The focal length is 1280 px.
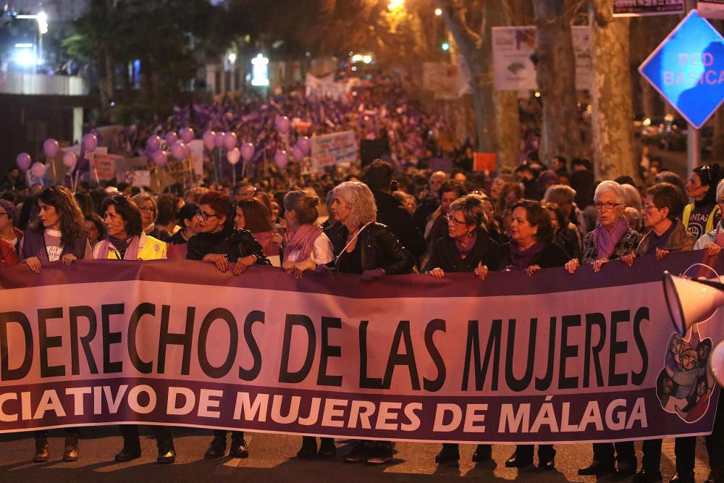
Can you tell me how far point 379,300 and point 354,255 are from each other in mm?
495

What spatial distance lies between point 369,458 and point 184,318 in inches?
58.9

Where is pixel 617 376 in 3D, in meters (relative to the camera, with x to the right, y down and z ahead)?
(1.50, 0.79, 7.50)

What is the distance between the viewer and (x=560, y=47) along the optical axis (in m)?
24.8

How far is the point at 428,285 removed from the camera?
25.8 feet

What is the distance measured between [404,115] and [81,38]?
3180 centimetres

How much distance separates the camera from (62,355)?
8.06 m

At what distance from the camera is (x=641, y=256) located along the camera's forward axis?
7.56 metres

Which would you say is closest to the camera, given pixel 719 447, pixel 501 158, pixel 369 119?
pixel 719 447

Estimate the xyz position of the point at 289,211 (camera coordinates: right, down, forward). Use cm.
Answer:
(-51, -21, 889)

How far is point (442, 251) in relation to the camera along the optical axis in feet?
27.9

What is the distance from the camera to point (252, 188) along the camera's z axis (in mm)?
13453

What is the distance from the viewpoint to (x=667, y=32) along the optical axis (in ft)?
164

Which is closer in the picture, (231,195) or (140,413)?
(140,413)

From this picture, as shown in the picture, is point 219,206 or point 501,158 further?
point 501,158

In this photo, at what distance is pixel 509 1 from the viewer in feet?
113

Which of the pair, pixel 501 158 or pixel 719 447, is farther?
pixel 501 158

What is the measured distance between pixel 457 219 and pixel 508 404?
133 cm

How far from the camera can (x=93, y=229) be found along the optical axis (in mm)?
10492

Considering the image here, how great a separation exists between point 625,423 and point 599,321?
621mm

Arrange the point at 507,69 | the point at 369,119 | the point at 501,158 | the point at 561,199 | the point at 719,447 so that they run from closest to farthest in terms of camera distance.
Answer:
the point at 719,447
the point at 561,199
the point at 507,69
the point at 501,158
the point at 369,119

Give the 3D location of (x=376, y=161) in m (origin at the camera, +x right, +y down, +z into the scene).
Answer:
(0.12, -0.68, 10.83)

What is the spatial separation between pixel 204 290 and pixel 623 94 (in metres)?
14.8
